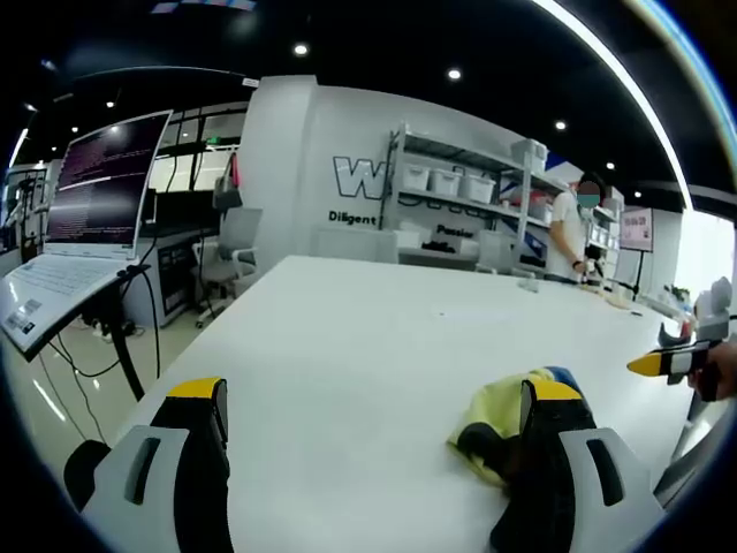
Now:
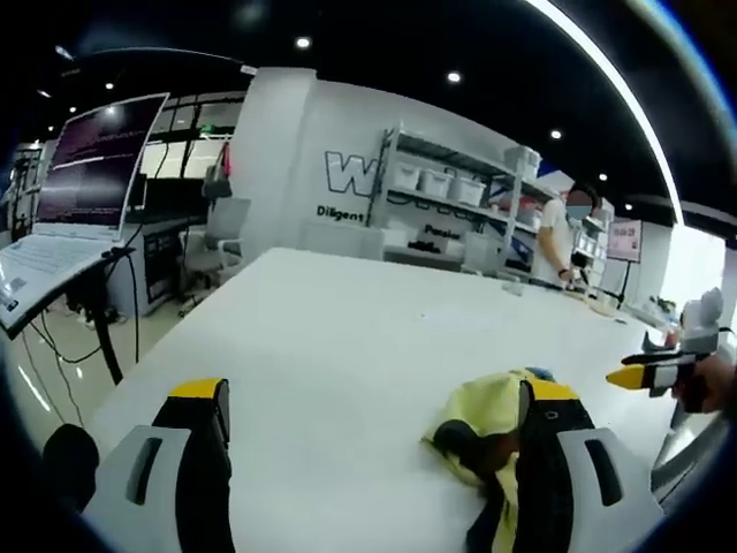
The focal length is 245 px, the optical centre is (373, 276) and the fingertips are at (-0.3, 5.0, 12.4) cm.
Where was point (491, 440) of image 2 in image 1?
[514, 442]
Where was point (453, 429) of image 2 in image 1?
[476, 431]
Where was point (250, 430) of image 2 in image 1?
[263, 434]
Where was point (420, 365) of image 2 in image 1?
[442, 368]
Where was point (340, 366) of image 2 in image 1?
[360, 373]
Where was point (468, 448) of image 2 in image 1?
[492, 450]
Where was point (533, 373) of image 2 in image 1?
[552, 372]
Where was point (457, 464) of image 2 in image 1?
[481, 466]
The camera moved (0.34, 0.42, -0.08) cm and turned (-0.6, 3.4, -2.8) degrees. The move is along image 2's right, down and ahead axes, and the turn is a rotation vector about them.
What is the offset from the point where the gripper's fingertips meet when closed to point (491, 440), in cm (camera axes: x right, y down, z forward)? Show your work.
In image 1: (514, 442)
Lens distortion: too large to triangulate
Estimated depth ≈ 14.8 cm
Right of the camera ≈ 9.6 cm
Down from the camera ≈ 13.4 cm
Offset = (right, down, depth) - fingertips = (9.6, 13.4, 14.8) - (-0.3, 5.0, 12.4) = (9.9, 8.4, 2.4) cm
Between the fingers? no
